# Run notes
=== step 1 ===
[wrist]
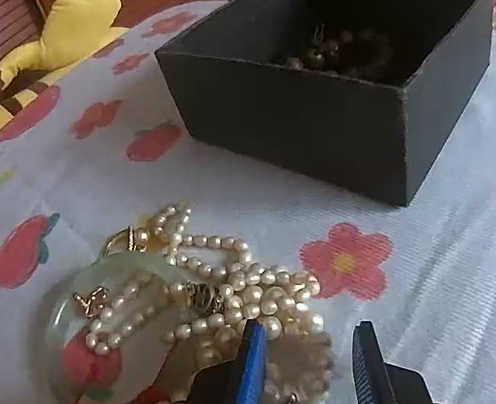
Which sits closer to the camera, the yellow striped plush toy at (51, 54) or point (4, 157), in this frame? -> Point (4, 157)
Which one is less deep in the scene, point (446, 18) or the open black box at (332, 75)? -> The open black box at (332, 75)
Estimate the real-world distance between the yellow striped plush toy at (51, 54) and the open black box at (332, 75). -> 25.1 inches
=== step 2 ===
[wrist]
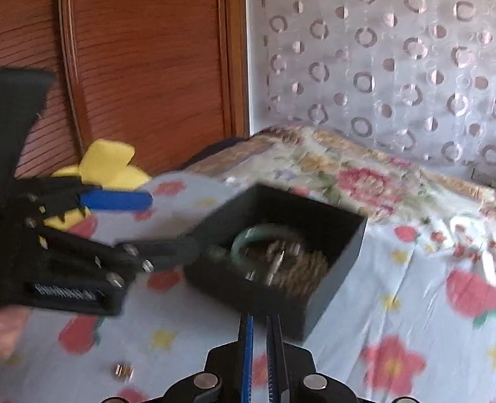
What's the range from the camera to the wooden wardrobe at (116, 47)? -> 31.2 inches
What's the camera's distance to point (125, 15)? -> 30.3 inches
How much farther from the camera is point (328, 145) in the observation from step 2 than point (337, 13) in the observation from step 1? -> 40.4 inches
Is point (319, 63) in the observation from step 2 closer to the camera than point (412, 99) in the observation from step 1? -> No
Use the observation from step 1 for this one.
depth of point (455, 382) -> 4.3 inches
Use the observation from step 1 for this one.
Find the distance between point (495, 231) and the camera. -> 5.5 inches
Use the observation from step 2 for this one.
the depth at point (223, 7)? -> 42.9 inches
